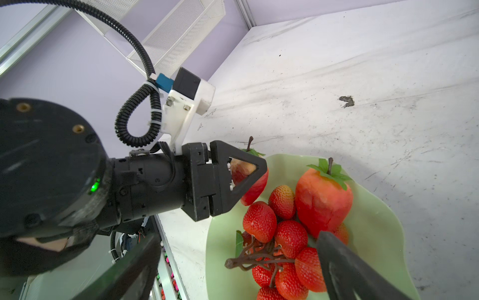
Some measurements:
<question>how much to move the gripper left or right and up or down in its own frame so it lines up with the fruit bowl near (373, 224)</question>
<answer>Right: 14.2 cm, down: 5.8 cm.</answer>
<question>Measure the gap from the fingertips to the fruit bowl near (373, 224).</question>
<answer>16.4 cm.</answer>
